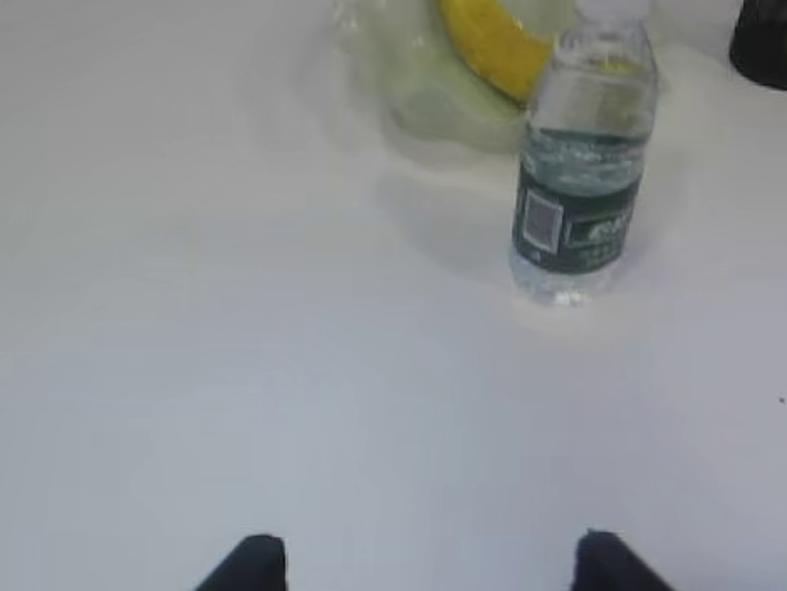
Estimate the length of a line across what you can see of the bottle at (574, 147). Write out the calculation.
Actual size ≈ 5.4 cm
Opposite edges: (524, 140), (642, 158)
Size in the image = √((642 - 524)² + (158 - 140)²) = 119 px
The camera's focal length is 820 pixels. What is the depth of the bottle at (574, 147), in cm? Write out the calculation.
Depth = focal length × actual size / size in the image = 820 × 5.4 / 119 = 37.2 cm
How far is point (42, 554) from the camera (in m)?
0.365
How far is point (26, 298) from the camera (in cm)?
45.8
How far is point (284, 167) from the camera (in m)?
0.525
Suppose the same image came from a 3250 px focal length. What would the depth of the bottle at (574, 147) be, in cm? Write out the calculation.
Depth = focal length × actual size / size in the image = 3250 × 5.4 / 119 = 147.5 cm
